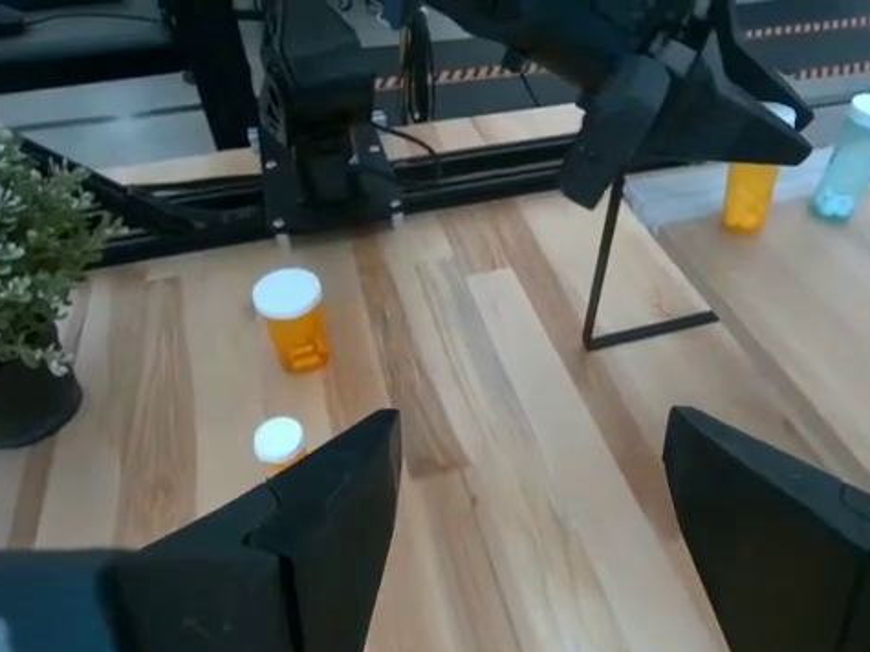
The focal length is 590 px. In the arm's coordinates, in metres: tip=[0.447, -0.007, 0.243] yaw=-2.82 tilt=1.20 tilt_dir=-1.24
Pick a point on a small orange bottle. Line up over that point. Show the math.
Small orange bottle: pixel (286, 292)
Going straight down, the gripper lands: below the picture
Offset right in the picture ≈ -0.150 m
Offset up in the picture ≈ 0.253 m
Picture right, in the arm's axes = (cos(yaw), sin(yaw)) = (cos(-2.82), sin(-2.82)) = (-0.949, -0.316)
Picture up, in the arm's axes = (-sin(yaw), cos(yaw)) = (0.316, -0.949)
Move = offset right · picture right + offset up · picture up = -0.150 · (-0.949, -0.316) + 0.253 · (0.316, -0.949) = (0.222, -0.193) m
New position = tip + move = (0.447, -0.007) + (0.222, -0.193) = (0.669, -0.200) m
Length of the move = √(0.222² + (-0.193)²) = 0.294 m
Lined up before the move (within 0.02 m)? 0.294 ≥ 0.02, so no
